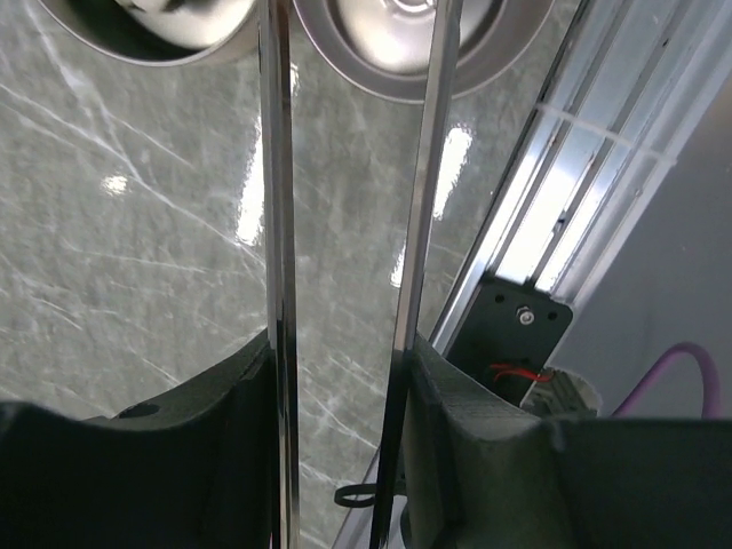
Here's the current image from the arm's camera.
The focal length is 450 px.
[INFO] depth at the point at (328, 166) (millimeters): 280
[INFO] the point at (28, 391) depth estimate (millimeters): 365
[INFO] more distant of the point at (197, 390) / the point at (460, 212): point at (460, 212)
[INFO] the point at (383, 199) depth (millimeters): 288
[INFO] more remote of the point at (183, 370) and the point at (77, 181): point at (183, 370)
